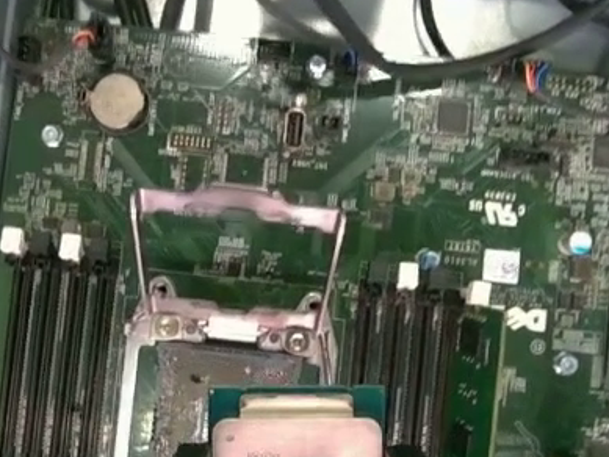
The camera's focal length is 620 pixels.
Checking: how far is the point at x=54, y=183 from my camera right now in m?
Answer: Around 0.223 metres.
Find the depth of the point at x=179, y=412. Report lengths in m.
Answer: Around 0.216 metres.
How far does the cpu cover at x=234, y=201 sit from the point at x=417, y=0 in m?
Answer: Around 0.108 metres.
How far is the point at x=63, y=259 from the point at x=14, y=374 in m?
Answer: Around 0.046 metres.
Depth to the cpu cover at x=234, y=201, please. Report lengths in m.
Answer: Around 0.226 metres.
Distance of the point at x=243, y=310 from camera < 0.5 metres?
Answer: Yes.
